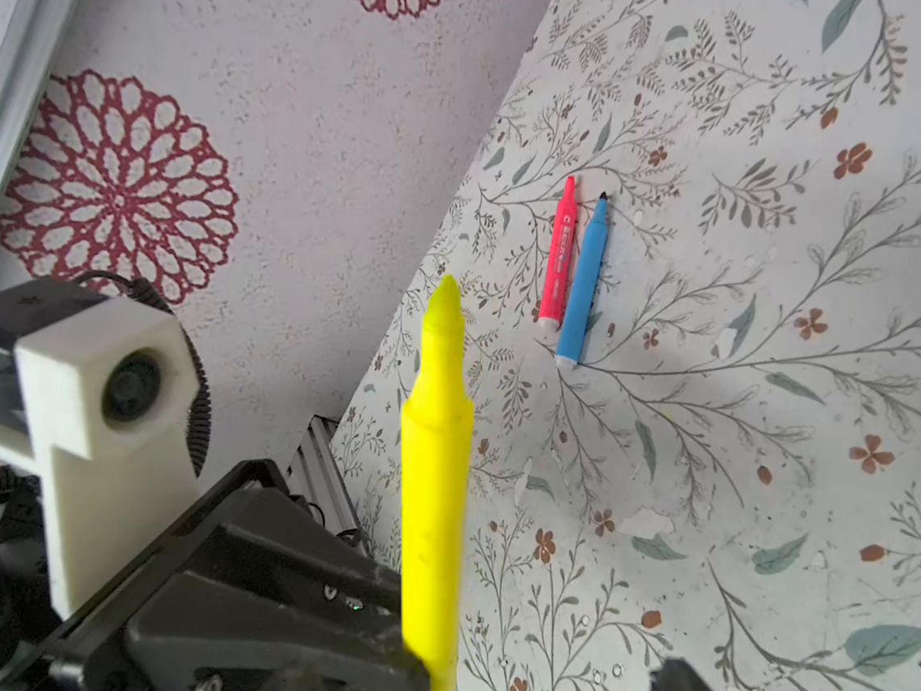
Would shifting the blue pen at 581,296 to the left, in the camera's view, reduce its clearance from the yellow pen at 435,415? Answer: Yes.
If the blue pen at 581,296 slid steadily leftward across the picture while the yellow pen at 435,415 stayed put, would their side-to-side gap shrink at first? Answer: Yes.
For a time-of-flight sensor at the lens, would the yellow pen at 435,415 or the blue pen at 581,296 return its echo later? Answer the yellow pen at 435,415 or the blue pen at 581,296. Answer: The blue pen.
